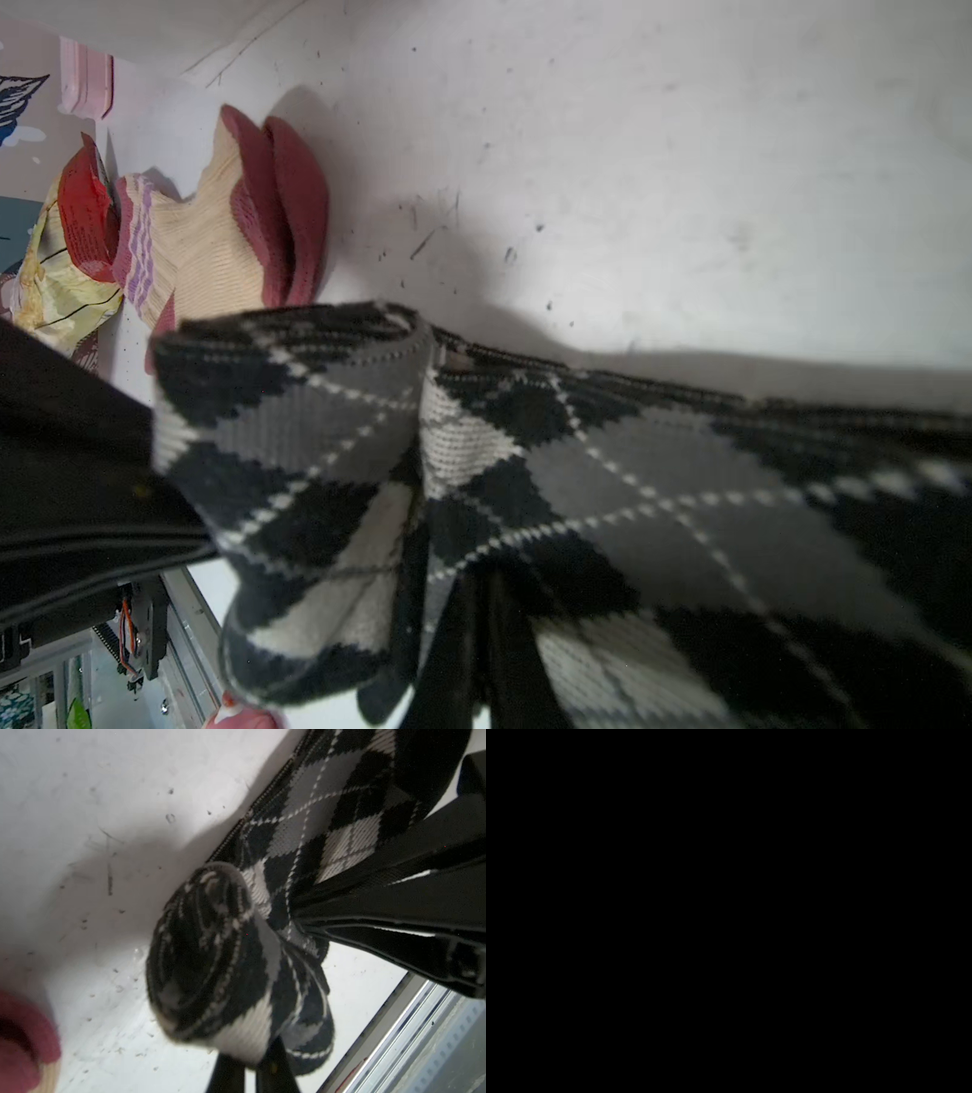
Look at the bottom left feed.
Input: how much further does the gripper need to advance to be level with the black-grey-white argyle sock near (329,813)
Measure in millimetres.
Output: Approx. 52 millimetres.
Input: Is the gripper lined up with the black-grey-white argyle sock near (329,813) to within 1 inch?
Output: no
